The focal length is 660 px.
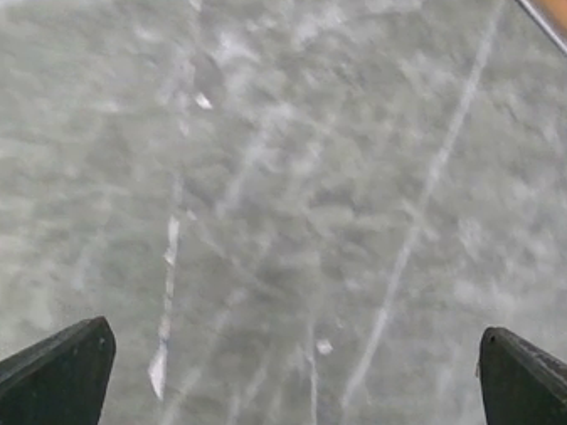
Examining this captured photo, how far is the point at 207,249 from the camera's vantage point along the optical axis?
332 mm

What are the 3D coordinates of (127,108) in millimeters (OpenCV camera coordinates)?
(-76, -51, 333)

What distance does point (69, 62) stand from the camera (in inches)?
12.87

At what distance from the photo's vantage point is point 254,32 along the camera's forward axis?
1.223ft

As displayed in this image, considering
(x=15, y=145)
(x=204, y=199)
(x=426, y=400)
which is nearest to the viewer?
(x=15, y=145)

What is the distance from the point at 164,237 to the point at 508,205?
0.736ft

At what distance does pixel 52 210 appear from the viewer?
1.008 feet

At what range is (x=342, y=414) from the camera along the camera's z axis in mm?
338

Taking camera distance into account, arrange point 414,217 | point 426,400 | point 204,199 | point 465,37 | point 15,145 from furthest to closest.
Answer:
point 465,37, point 414,217, point 426,400, point 204,199, point 15,145

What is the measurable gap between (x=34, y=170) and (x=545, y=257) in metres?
0.310

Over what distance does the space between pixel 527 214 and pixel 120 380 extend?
27.4 centimetres

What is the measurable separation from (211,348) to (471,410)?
0.161 meters

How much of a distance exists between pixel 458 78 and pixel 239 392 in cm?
24.5

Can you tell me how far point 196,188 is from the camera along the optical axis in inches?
13.27

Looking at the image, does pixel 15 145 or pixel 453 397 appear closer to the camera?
pixel 15 145

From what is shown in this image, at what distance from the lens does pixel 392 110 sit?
0.398 m

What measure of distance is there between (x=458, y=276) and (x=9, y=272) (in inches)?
9.64

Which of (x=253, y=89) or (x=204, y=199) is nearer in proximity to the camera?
(x=204, y=199)

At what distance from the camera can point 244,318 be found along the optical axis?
330 mm

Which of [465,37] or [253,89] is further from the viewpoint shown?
[465,37]

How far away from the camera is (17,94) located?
313mm

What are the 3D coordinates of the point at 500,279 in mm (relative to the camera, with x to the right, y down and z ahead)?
(135, 42, 401)

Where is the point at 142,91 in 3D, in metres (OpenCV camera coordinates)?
(-0.070, -0.060, 0.338)
